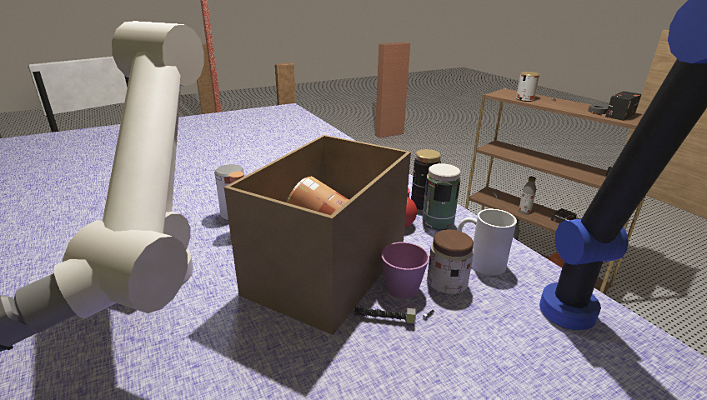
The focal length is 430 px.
Looking at the jar seen at (441, 196) and the mug seen at (491, 240), the camera sits closer to the mug.
Looking at the spot at pixel (508, 200) and the cup seen at (403, 277), the camera sits closer to the cup seen at (403, 277).
Looking at the spot at pixel (475, 289) and the spot at pixel (107, 292), the camera sits closer to the spot at pixel (107, 292).
The camera is separated from the spot at pixel (173, 228) by 0.77 meters.
The z-distance from the camera to the spot at pixel (330, 195) is 0.74 meters.
The spot at pixel (496, 322) has a depth from the camera of 0.73 meters.
